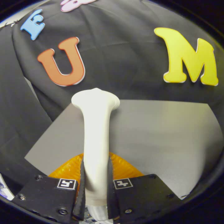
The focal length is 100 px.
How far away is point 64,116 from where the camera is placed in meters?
0.27

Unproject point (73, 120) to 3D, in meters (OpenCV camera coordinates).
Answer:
(-0.100, 0.027, 0.247)

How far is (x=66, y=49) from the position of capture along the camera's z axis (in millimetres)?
337

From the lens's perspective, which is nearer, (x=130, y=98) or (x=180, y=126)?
(x=180, y=126)

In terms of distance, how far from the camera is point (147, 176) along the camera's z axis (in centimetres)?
6.9

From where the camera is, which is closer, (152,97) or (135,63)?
(135,63)

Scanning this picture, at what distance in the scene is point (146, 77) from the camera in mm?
398

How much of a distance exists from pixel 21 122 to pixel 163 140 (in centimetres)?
70.8

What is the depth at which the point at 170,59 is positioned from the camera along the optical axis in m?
0.29

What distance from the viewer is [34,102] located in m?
0.51

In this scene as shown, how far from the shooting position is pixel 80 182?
0.205 feet

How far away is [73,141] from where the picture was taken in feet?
0.61

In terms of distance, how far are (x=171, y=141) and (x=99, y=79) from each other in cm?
40.6

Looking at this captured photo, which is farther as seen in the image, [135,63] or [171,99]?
[171,99]

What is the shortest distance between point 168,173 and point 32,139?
2.500 feet

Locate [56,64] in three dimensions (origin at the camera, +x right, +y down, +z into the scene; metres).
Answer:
(-0.272, -0.288, 0.397)

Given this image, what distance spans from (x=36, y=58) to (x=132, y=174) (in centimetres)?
67.7
